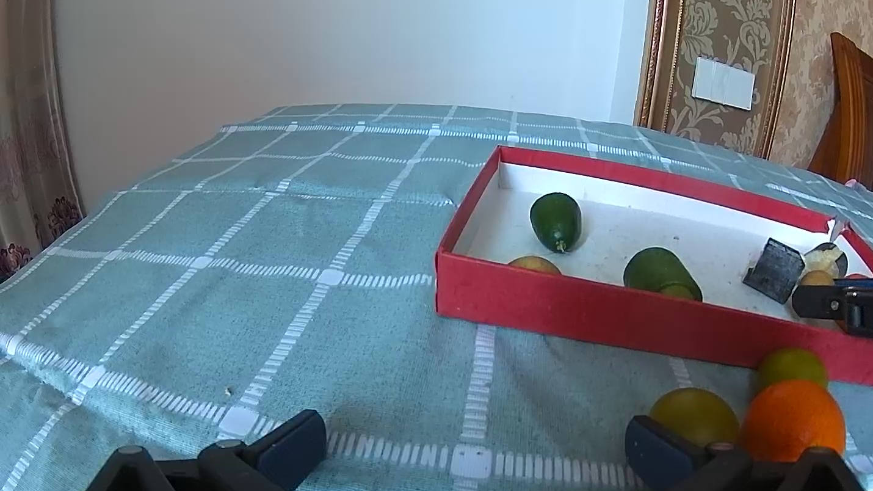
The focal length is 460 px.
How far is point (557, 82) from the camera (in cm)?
83.5
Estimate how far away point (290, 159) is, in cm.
40.0
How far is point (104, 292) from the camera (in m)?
0.211
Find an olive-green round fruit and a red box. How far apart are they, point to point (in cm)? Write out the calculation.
Olive-green round fruit: at (530, 261), depth ~ 20.4 cm
Red box: at (727, 220), depth ~ 33.1 cm
Gap across the image ~ 19.0 cm
Depth gap = 33.1 - 20.4 = 12.7 cm
Total distance = sqrt(gap across the image**2 + depth gap**2) = sqrt(19.0**2 + 12.7**2) = 22.9 cm
